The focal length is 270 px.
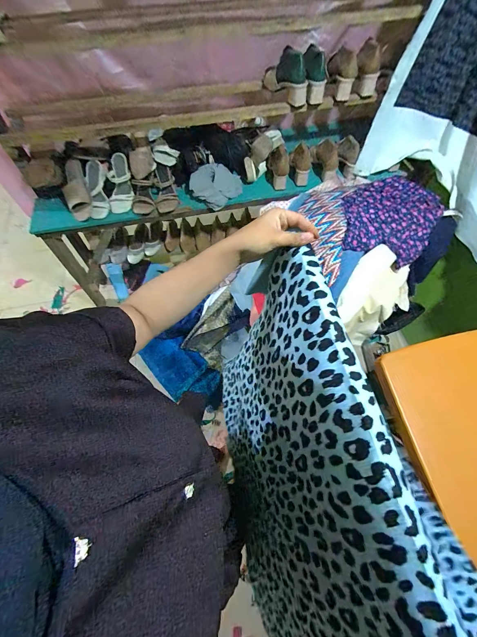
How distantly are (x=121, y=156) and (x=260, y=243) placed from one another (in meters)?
0.935

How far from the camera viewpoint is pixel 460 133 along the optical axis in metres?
0.937

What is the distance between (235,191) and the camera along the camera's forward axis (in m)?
1.065

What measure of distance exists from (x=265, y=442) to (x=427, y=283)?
48.77 inches

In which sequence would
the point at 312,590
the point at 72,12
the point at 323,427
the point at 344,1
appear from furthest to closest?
1. the point at 344,1
2. the point at 72,12
3. the point at 312,590
4. the point at 323,427

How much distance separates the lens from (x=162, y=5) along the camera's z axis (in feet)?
2.348

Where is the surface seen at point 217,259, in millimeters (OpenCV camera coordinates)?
(-31, -87, 392)

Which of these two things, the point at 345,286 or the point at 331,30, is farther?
the point at 331,30

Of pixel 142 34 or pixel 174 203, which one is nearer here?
pixel 142 34

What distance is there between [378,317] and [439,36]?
84.3 centimetres

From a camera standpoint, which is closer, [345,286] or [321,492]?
[321,492]

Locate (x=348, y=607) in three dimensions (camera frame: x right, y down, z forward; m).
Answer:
(0.118, 0.310, 0.286)

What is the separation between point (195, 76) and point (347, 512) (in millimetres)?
1304

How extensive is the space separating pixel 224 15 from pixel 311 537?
50.42 inches

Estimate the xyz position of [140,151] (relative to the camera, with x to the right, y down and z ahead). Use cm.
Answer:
(-35.2, -60.1, 96.2)

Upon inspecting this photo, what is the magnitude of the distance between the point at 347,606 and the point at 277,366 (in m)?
0.274

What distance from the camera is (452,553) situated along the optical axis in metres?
0.523

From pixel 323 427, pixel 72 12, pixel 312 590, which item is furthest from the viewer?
pixel 72 12

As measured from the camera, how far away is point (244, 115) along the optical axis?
0.961 metres

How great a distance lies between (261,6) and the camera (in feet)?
2.596

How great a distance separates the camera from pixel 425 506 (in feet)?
1.827

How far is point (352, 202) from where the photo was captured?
858 mm

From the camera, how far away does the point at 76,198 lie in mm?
955
